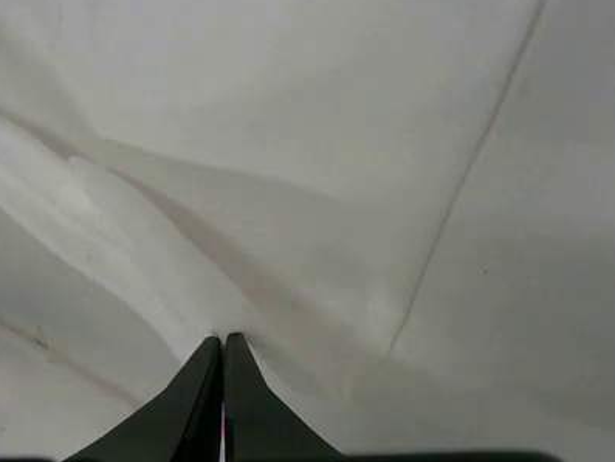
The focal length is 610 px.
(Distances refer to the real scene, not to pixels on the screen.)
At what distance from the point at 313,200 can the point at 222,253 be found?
0.051 m

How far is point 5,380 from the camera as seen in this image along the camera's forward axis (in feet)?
1.220

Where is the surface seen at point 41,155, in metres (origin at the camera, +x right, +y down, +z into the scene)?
(-0.106, -0.030, 0.235)

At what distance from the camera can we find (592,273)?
0.536ft

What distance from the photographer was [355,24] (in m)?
0.201

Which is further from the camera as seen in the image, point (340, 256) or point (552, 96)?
point (340, 256)

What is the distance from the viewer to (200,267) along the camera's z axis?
0.242 metres

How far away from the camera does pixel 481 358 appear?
183 millimetres

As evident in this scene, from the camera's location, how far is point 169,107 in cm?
25.9

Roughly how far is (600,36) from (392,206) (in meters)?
0.071

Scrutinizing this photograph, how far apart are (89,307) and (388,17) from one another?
0.693ft

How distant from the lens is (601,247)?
0.531 feet

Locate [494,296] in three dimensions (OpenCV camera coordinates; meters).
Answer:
(0.053, 0.019, 0.180)

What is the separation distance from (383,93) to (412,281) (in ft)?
0.195

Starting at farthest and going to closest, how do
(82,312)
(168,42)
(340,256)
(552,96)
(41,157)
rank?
(82,312), (168,42), (41,157), (340,256), (552,96)

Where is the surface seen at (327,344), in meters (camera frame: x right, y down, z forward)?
(0.007, 0.041, 0.217)

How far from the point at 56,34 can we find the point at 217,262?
0.159m

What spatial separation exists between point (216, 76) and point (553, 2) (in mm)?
124

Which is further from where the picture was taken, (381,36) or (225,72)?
(225,72)

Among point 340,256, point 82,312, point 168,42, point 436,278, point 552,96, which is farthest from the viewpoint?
point 82,312

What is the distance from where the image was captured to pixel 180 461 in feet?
0.246

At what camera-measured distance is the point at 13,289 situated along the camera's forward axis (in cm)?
36.4

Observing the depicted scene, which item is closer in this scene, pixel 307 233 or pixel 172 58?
pixel 307 233
